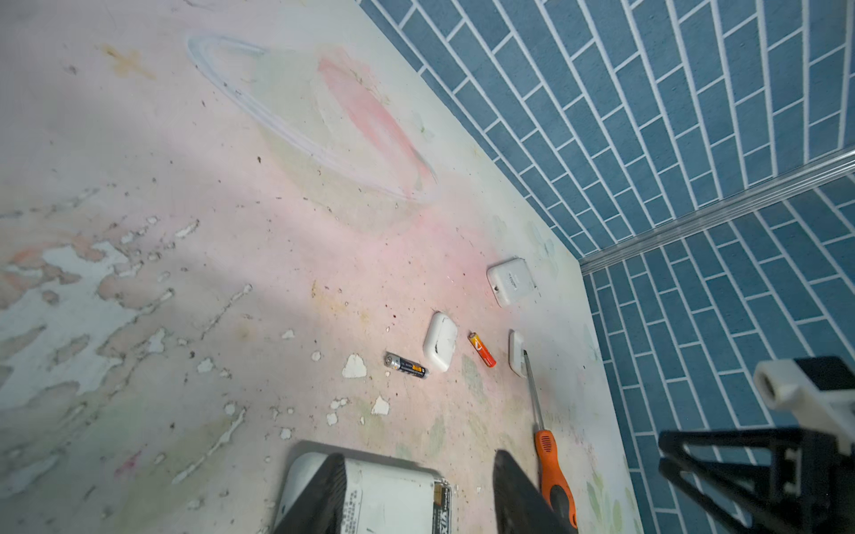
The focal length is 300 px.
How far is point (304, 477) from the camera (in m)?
0.179
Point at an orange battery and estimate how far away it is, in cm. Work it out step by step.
Position in the image: (473, 336)
Edges: (470, 333), (493, 366)
Size in the image = sqrt((493 - 470)**2 + (366 - 333)**2) = 40 px
Physical size ~ 4.6 cm
Depth = focal length * physical size / size in the image = 300 * 4.6 / 40 = 34.5 cm
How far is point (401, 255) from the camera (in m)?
0.307
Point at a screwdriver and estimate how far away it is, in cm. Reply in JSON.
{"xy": [553, 483], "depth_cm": 33.3}
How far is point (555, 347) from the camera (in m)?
0.509
